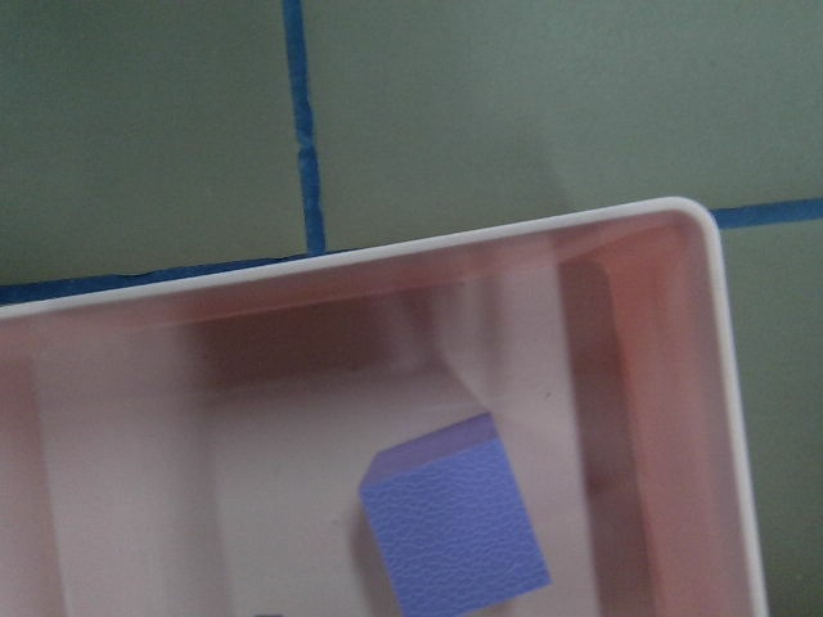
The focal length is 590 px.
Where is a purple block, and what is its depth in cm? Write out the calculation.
Position in the image: (450, 523)
Edge pixels: (380, 548), (520, 497)
Span in pixels = √((520 − 380)² + (548 − 497)²) = 149 px
Physical span ≈ 6.0 cm
Depth = focal length × physical span ÷ span in pixels = 590 × 6.0 ÷ 149 = 23.8 cm
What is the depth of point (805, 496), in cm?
28.5
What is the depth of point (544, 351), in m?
0.295
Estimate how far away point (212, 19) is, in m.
0.309
